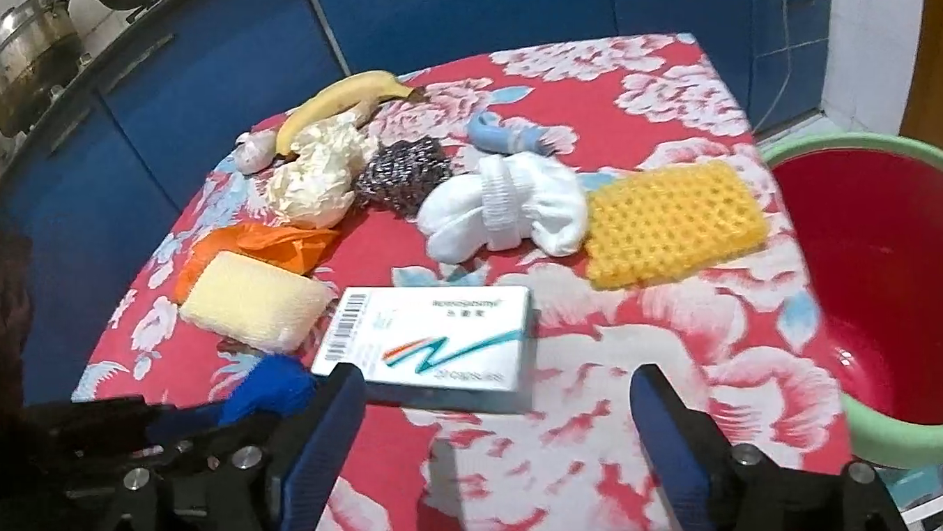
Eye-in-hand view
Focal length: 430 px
What's bigger in reality, the white box seen at column 449, row 347 or the blue cloth seen at column 279, row 384?
A) the white box
B) the blue cloth
A

Where the white box seen at column 449, row 347 currently is, that's where the blue cloth seen at column 279, row 384 should go; what's the move in the camera's left/right, up/down and forward/back directions?
A) 7.2cm left, 1.8cm up, 0.8cm forward
B) 7.2cm right, 1.8cm up, 0.8cm forward
B

